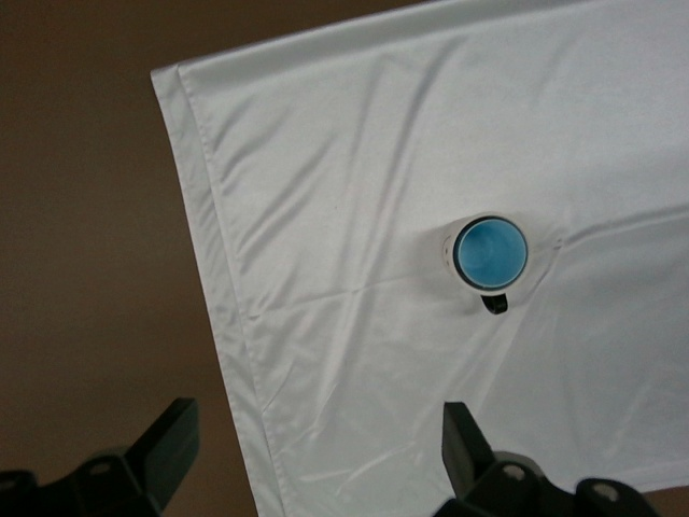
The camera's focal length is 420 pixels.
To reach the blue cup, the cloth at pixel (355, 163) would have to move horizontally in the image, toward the right.
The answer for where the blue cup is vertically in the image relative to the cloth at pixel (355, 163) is down.
